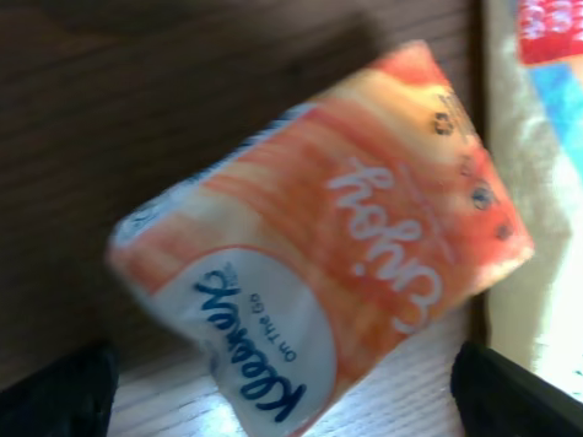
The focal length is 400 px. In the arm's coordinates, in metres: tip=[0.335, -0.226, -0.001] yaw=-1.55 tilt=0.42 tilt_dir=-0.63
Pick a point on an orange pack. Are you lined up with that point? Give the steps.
Orange pack: pixel (303, 253)
Where the gripper would land: (276, 362)
Gap right in the picture: about 0.000 m
Gap up in the picture: about 0.030 m
Picture right, in the arm's axes = (cos(yaw), sin(yaw)) = (cos(-1.55), sin(-1.55)) = (0.021, -1.000)
Picture up, in the arm's axes = (-sin(yaw), cos(yaw)) = (1.000, 0.021)
Move = gap right * picture right + gap up * picture up = 0.000 * (0.021, -1.000) + 0.030 * (1.000, 0.021) = (0.030, 0.001) m
Goal = tip + move = (0.335, -0.226) + (0.030, 0.001) = (0.365, -0.225) m
Length of the move = sqrt(0.030^2 + 0.001^2) = 0.030 m
Lined up (within 0.02 m)? 0.030 >= 0.02, so no
